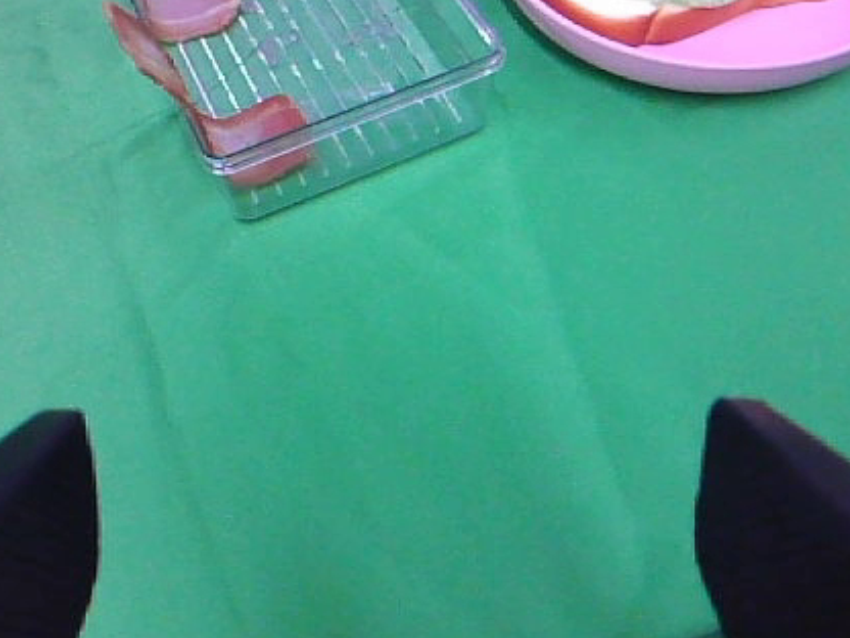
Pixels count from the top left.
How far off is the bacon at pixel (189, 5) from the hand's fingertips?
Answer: 16.3 inches
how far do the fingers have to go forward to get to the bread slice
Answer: 14.1 inches
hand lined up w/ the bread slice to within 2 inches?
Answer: no
